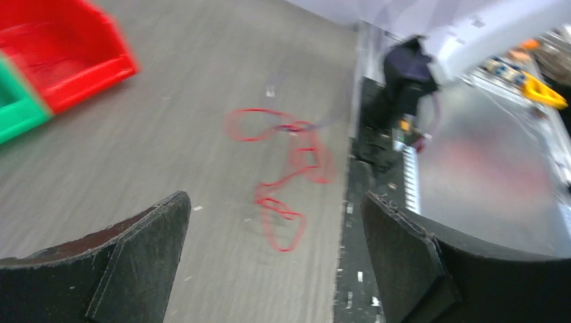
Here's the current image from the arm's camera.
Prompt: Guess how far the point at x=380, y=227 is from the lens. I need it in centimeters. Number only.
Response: 12.2

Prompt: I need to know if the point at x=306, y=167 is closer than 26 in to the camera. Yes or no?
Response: Yes.

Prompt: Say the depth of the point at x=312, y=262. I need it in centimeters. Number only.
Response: 36.5

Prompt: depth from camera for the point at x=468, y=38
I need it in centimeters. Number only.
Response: 36.8

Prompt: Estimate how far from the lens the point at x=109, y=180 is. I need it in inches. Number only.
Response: 13.3

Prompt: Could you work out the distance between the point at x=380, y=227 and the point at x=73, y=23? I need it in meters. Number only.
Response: 0.476

